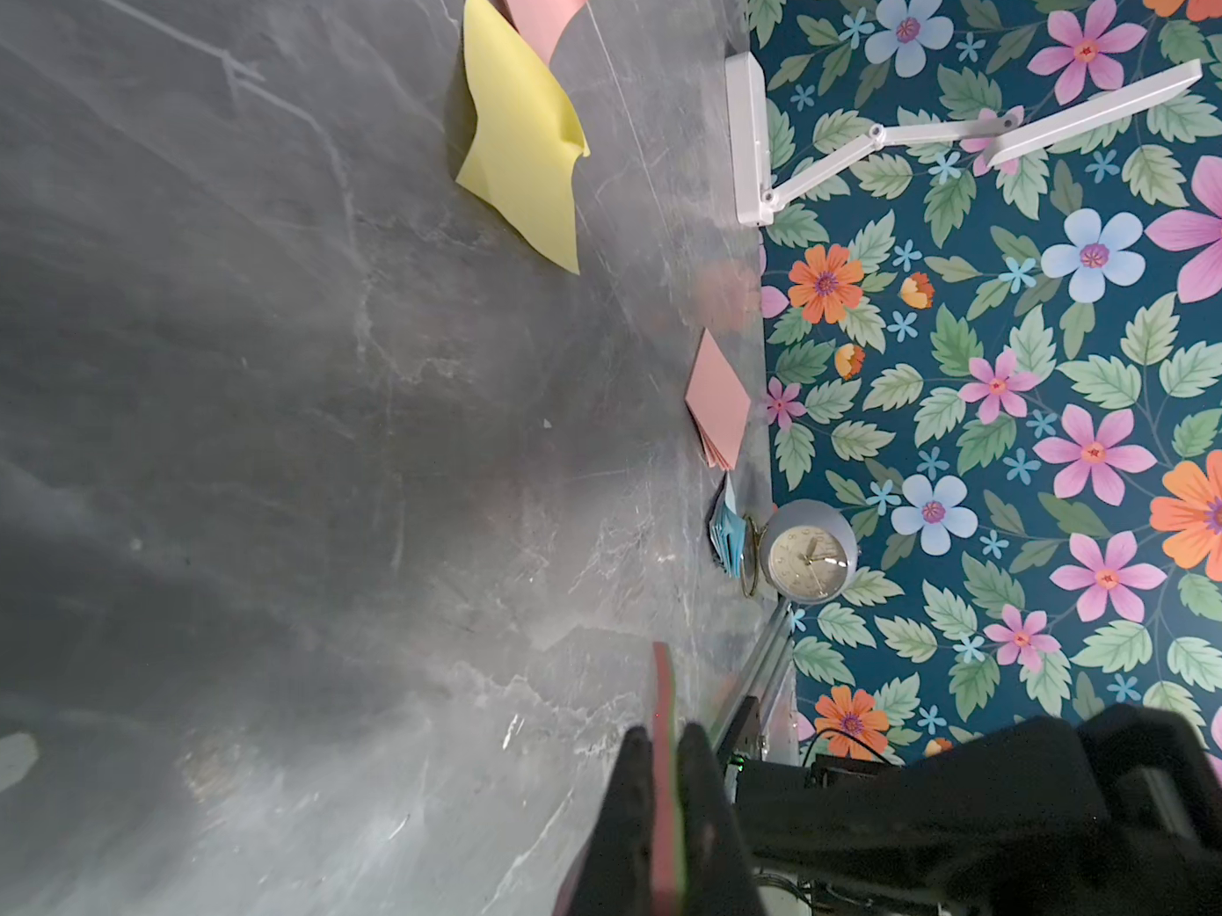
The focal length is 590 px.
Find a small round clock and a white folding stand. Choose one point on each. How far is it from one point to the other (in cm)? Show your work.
Small round clock: at (806, 545), depth: about 53.1 cm
White folding stand: at (760, 198), depth: about 56.6 cm
Gap in the image plane: about 30.8 cm
Depth gap = 56.6 - 53.1 = 3.5 cm
Distance = sqrt(gap in the image plane^2 + depth gap^2) = sqrt(30.8^2 + 3.5^2) = 31.0 cm
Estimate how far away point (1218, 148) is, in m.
0.561
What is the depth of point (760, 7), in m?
0.705
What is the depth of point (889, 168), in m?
0.670
